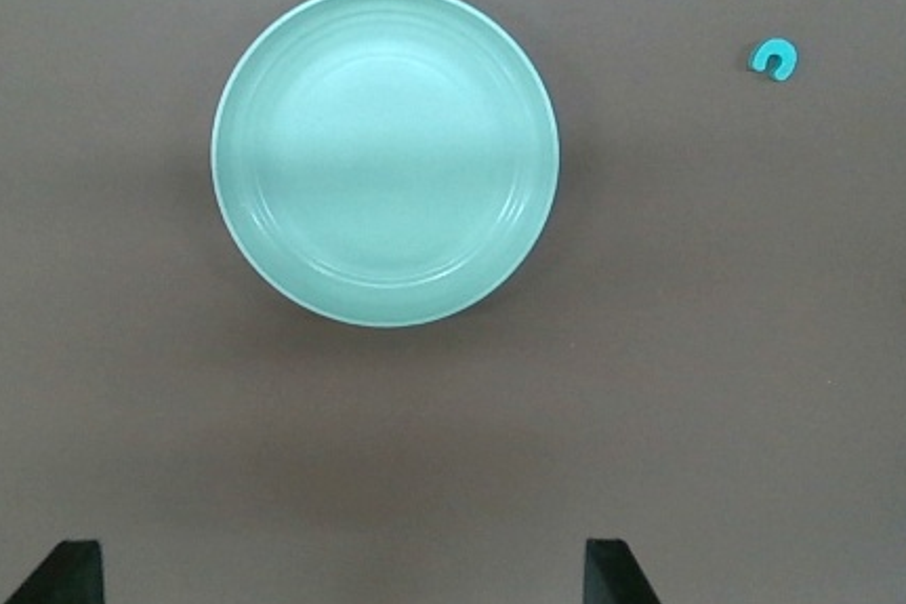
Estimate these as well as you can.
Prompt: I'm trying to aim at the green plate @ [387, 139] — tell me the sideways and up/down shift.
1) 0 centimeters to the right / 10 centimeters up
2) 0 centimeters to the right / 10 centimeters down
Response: 1

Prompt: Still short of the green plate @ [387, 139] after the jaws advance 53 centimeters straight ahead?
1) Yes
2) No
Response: 2

